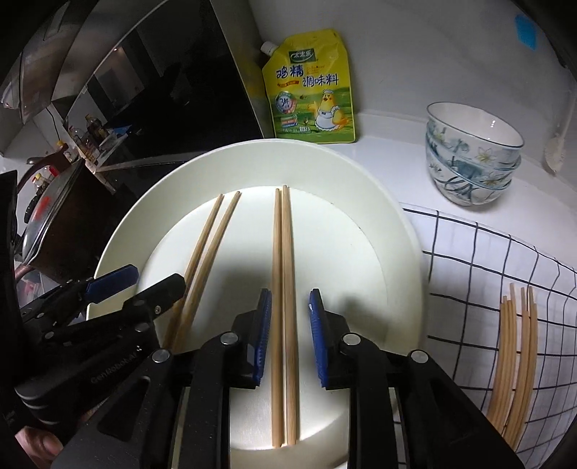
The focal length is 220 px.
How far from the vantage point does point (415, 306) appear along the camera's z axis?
0.10 metres

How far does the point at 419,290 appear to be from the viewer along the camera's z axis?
103 mm

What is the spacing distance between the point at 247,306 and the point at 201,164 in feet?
0.52

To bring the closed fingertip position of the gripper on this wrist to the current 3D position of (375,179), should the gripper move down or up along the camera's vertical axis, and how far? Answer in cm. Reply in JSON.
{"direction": "up", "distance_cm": 8.3}

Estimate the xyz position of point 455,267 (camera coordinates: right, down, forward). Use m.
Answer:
(0.158, 0.021, 0.168)

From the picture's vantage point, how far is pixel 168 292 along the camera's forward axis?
0.418ft

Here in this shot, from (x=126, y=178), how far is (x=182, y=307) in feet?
1.60

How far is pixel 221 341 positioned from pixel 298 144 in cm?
17.0

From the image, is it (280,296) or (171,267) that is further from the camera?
(171,267)

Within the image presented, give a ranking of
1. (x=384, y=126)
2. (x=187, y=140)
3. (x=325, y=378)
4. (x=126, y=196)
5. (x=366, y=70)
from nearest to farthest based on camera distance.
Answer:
1. (x=325, y=378)
2. (x=366, y=70)
3. (x=384, y=126)
4. (x=126, y=196)
5. (x=187, y=140)

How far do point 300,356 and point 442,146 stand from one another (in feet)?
0.74

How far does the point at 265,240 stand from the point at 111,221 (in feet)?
0.82

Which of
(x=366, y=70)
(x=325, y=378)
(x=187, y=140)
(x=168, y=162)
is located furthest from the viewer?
(x=168, y=162)

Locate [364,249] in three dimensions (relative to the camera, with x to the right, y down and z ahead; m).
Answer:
(0.063, 0.003, 0.180)

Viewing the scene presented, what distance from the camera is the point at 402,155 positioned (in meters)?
0.27

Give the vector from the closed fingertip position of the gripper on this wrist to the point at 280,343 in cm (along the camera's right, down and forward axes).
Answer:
(-0.8, 3.6, 2.5)

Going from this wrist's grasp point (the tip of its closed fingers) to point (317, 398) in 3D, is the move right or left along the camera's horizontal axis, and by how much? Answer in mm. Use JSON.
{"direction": "right", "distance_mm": 18}

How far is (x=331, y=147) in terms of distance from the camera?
0.30m

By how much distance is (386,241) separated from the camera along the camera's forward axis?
149 mm

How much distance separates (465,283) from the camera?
0.525ft

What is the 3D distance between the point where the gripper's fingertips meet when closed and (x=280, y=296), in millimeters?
45

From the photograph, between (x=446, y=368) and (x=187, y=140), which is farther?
(x=187, y=140)

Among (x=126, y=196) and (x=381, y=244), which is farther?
(x=126, y=196)

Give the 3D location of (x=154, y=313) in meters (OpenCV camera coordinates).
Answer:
(-0.080, 0.040, 0.109)

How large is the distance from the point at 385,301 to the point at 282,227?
4.43 inches

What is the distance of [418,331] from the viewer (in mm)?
94

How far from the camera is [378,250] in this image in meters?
0.17
